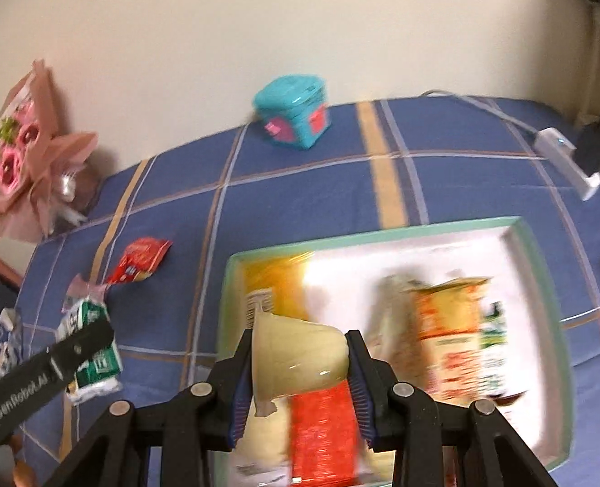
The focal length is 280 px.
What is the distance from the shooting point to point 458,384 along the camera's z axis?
12.9 cm

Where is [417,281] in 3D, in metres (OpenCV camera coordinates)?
(0.104, 0.033, 0.231)

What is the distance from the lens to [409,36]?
31.3 centimetres

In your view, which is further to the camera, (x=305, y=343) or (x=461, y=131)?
(x=461, y=131)

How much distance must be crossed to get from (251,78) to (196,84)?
94mm

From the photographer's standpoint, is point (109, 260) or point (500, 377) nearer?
point (500, 377)

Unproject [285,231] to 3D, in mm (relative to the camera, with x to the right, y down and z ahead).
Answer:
(-15, -13, 298)

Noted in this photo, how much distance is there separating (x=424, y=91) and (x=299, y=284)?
1.281 feet

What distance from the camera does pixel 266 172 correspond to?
0.361m

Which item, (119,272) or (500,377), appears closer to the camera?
(500,377)

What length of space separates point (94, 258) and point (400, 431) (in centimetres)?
49.3

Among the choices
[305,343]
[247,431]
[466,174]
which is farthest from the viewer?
[466,174]

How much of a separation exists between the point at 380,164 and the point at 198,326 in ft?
0.902

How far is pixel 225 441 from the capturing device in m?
0.057

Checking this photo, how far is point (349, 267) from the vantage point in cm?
25.6

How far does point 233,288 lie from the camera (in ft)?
0.802

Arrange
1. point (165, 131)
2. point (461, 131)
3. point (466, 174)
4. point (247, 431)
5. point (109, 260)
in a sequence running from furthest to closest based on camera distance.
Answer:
point (165, 131), point (109, 260), point (461, 131), point (466, 174), point (247, 431)

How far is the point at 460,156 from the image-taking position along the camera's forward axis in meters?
0.300

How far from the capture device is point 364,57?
13.94 inches

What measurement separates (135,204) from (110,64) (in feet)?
0.887

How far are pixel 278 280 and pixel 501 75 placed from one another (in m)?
0.508

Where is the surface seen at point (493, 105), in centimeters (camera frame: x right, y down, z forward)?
(32.9, -24.4, 34.9)

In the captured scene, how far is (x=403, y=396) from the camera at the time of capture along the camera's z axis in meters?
0.068
